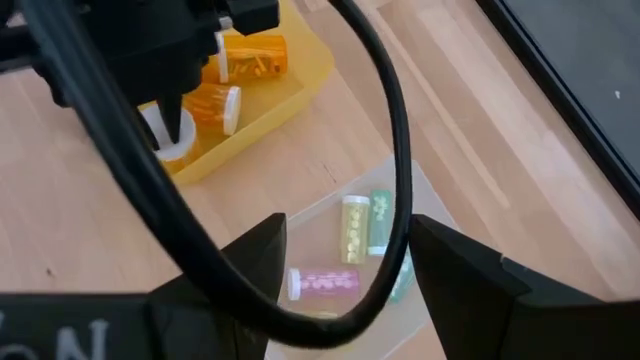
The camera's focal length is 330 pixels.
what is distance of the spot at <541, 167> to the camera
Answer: 15.6 inches.
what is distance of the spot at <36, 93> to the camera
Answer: 11.4 inches.
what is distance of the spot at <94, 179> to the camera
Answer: 11.1 inches.
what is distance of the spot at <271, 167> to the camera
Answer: 12.6 inches.
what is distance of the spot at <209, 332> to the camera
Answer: 2.0 inches.
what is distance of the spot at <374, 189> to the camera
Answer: 13.4 inches.
